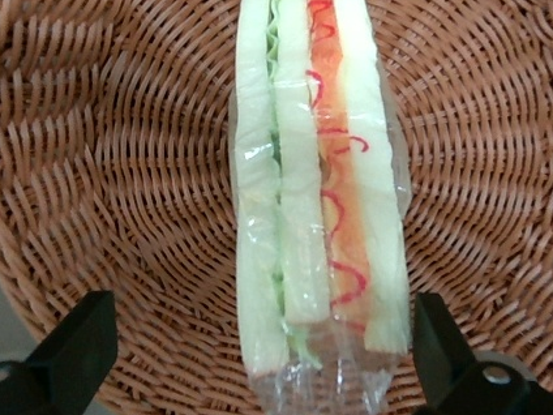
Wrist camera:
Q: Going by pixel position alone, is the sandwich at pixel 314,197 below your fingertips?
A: No.
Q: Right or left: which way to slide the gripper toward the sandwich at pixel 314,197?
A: For the sandwich at pixel 314,197, it's right.
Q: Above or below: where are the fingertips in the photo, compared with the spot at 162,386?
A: The fingertips appear above the spot at 162,386 in the photo.
